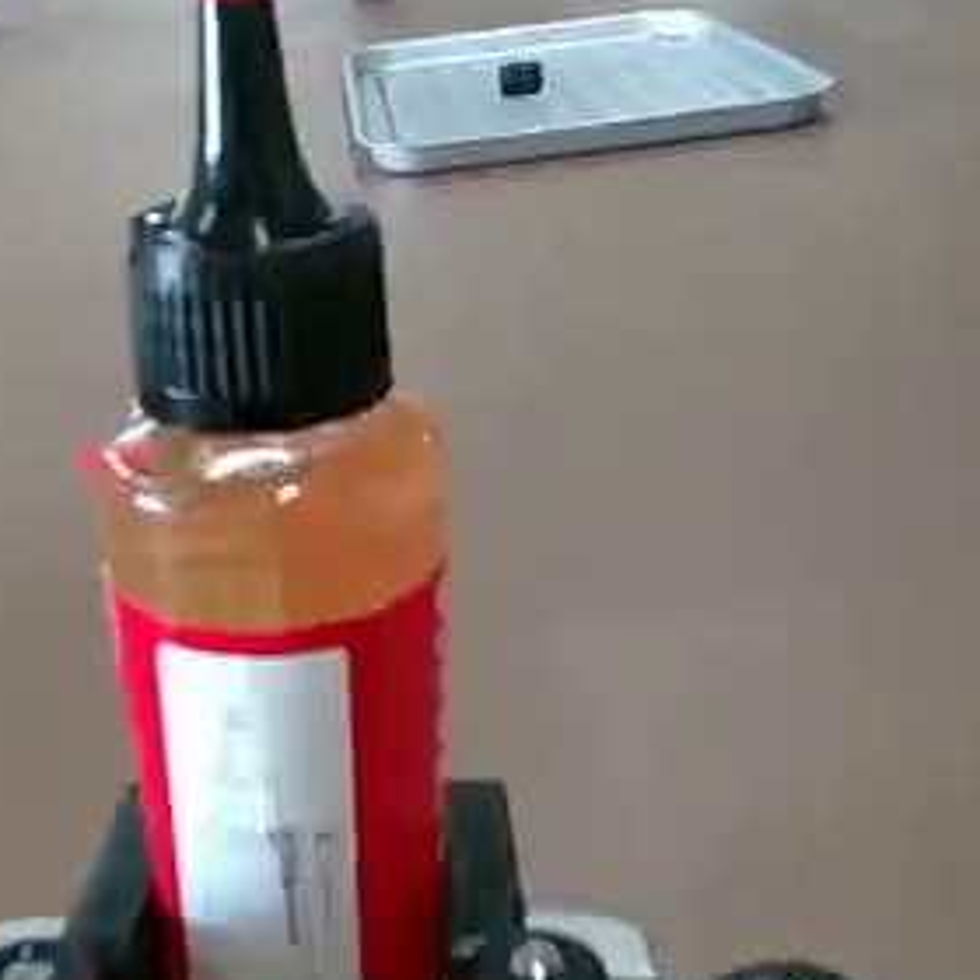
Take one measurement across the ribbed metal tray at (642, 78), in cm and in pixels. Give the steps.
Actual span ≈ 20.4 cm
Edge pixels: (348, 115), (800, 60)
Span in the image = √((800 - 348)² + (115 - 60)²) = 455 px
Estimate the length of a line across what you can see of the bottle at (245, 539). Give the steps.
Actual span ≈ 2.9 cm
Edge pixels: (103, 547), (442, 530)
Span in the image = √((442 - 103)² + (547 - 530)²) = 339 px
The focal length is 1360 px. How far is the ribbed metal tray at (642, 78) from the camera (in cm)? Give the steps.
Depth = focal length · actual span / span in the image = 1360 · 20.4 / 455 = 61.0 cm
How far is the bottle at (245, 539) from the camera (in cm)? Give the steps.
Depth = focal length · actual span / span in the image = 1360 · 2.9 / 339 = 11.6 cm
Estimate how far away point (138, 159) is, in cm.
64.0
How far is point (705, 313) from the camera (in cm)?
37.2
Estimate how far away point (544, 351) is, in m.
0.359
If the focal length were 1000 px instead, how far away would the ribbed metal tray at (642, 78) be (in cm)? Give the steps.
Depth = focal length · actual span / span in the image = 1000 · 20.4 / 455 = 44.8 cm
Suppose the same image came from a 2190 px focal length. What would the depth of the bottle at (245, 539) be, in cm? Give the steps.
Depth = focal length · actual span / span in the image = 2190 · 2.9 / 339 = 18.7 cm
